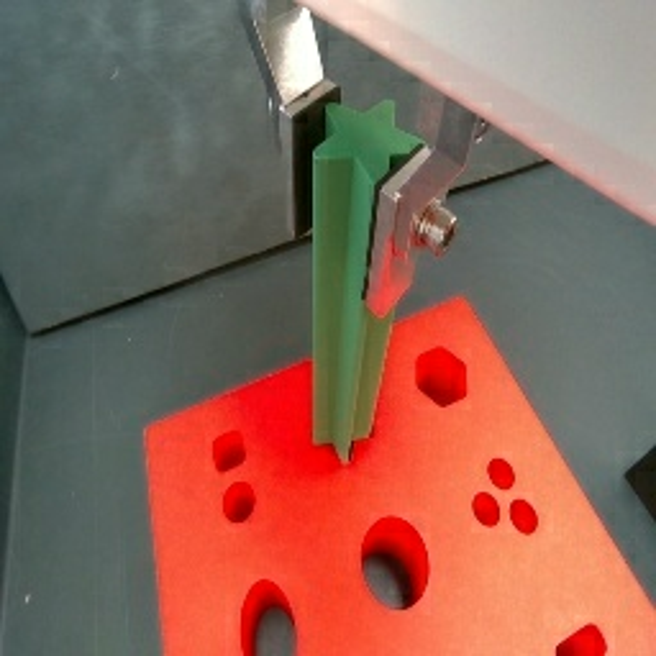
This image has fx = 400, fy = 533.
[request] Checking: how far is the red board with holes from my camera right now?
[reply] Maybe 216 mm.
